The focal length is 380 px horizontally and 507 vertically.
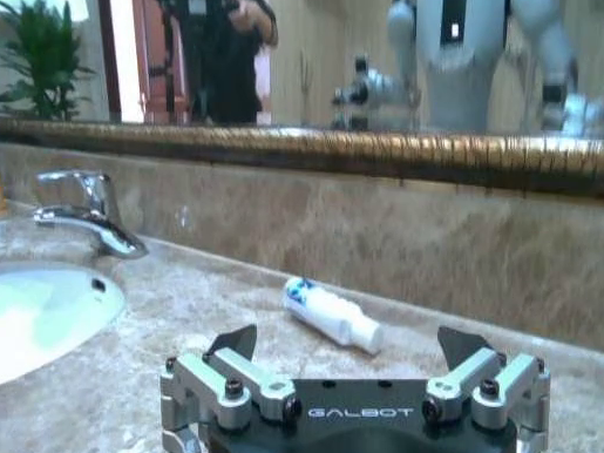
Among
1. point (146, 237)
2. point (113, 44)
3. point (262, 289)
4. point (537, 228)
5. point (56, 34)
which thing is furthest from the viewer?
point (113, 44)

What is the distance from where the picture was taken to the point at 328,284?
58.5 cm

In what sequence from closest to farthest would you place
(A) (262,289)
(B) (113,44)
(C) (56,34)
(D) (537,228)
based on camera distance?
1. (D) (537,228)
2. (A) (262,289)
3. (C) (56,34)
4. (B) (113,44)

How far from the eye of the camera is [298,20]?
6.795 feet

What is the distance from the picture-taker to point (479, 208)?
17.60 inches

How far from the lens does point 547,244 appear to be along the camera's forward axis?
0.413 metres

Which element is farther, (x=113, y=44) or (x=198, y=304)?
(x=113, y=44)

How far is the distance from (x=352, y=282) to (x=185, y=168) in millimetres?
360

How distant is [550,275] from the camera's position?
0.415 m

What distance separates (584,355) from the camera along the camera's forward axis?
0.404 meters

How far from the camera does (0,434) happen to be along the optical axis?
1.198 ft

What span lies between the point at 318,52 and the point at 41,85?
125.4 centimetres

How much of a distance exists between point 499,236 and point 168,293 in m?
0.470

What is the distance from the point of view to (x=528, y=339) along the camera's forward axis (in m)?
0.434

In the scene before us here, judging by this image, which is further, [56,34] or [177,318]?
[56,34]

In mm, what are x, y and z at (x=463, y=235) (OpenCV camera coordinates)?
(202, 9, 462)

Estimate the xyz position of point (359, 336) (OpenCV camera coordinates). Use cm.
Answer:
(6.5, 9.3, 42.7)

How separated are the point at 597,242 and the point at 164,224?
2.327ft

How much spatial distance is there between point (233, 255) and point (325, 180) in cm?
22.0

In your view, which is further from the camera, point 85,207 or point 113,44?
point 113,44

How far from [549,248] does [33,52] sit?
4.827 ft

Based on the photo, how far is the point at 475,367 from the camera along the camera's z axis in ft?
0.520

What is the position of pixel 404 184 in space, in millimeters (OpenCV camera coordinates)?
(135, -41, 495)
